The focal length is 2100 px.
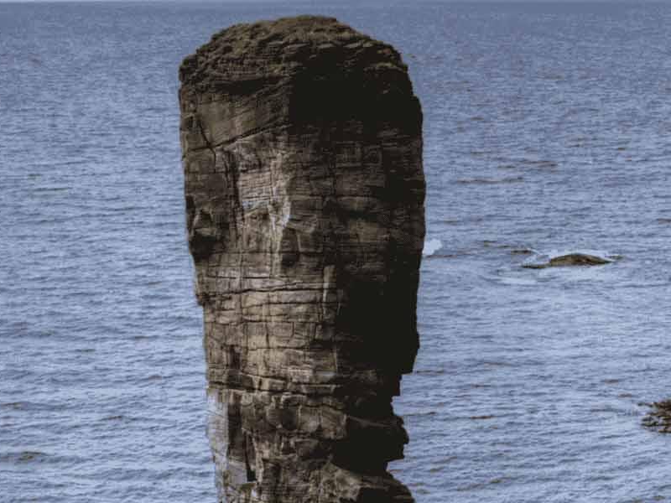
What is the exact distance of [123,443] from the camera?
231ft

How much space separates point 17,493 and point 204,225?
105 ft

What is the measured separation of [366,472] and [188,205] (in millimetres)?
5382

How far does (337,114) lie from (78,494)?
34059 millimetres

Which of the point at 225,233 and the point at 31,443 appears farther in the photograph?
the point at 31,443

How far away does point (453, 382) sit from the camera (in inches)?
3070

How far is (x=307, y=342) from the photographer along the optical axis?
3406 centimetres

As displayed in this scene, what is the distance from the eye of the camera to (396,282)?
3395 centimetres

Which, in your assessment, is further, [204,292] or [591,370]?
[591,370]

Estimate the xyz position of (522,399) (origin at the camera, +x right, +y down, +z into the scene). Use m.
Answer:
(6.73, 5.32, 75.30)

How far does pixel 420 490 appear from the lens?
6515 cm

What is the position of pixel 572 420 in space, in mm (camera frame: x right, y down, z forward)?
(8137, 5807, 72065)

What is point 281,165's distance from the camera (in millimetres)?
33463

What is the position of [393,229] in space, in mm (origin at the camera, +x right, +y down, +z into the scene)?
(931, -356, 33539)

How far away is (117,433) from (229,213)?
38.1 metres

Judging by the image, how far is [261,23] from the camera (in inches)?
1391

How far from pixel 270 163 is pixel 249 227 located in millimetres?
1257

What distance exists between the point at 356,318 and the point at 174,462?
34.7m

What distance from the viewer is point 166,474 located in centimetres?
6640

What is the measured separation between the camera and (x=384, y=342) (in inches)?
1352

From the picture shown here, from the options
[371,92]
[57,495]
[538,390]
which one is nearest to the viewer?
[371,92]

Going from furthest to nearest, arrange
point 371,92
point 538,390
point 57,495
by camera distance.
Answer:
1. point 538,390
2. point 57,495
3. point 371,92
